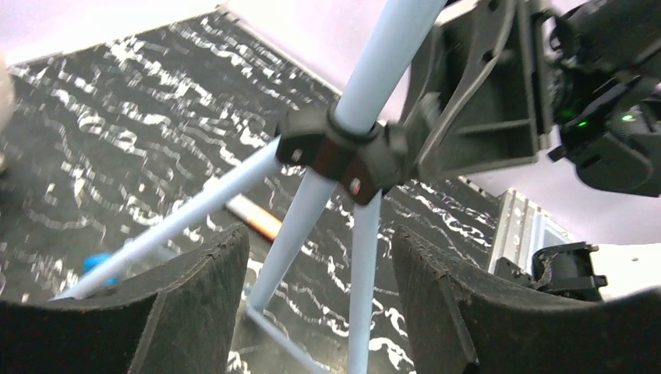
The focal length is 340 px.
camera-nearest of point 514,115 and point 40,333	point 40,333
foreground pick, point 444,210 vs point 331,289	point 331,289
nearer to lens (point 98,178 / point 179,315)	point 179,315
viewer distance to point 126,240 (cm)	36.6
